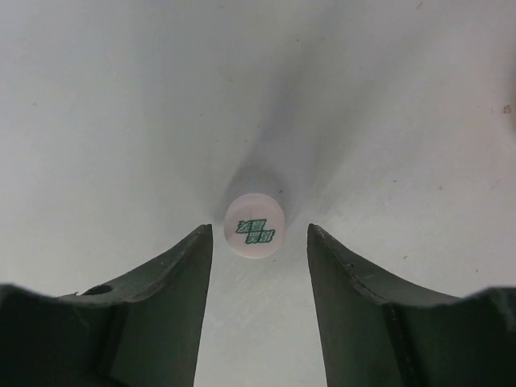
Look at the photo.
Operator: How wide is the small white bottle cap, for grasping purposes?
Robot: Around 2.8 centimetres across.
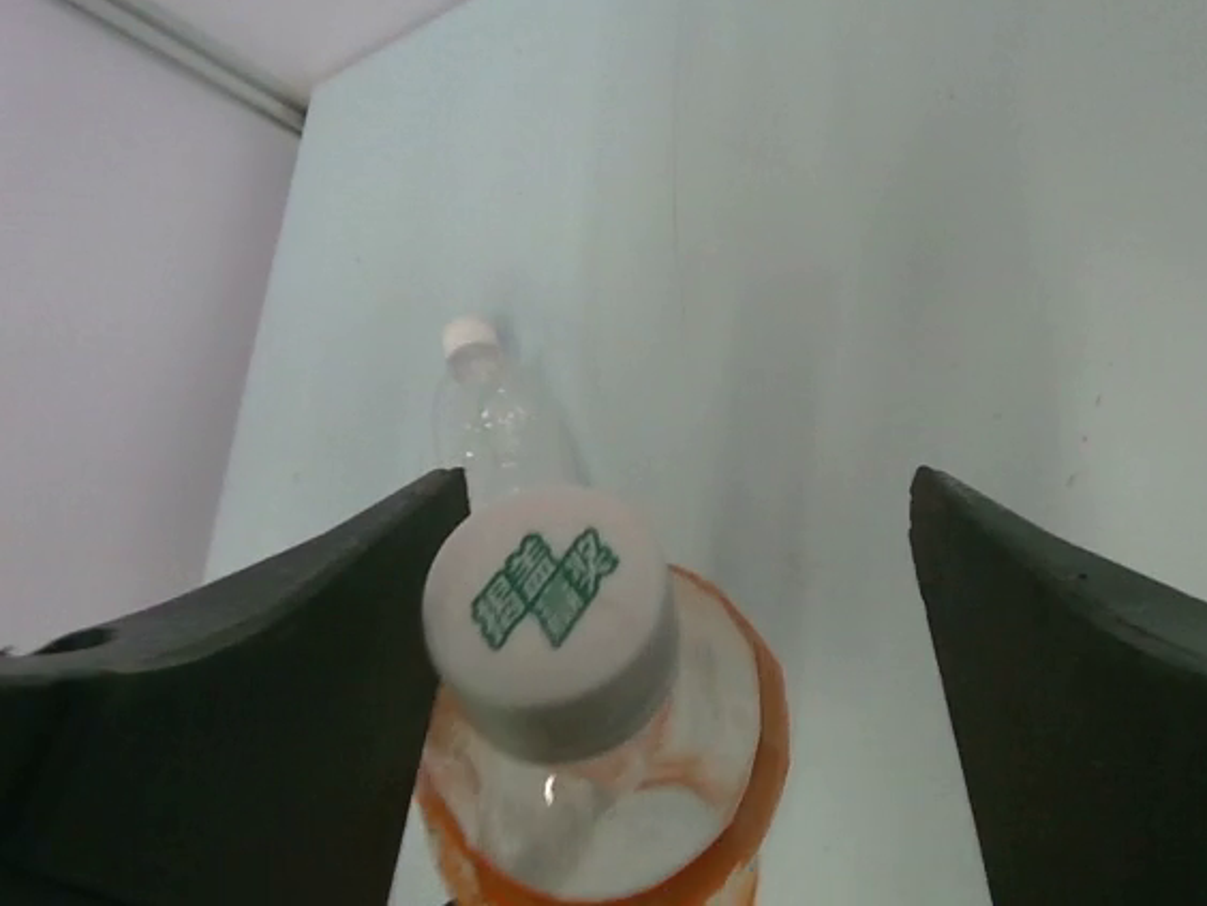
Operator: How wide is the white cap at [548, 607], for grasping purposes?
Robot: Around 3.0 centimetres across.
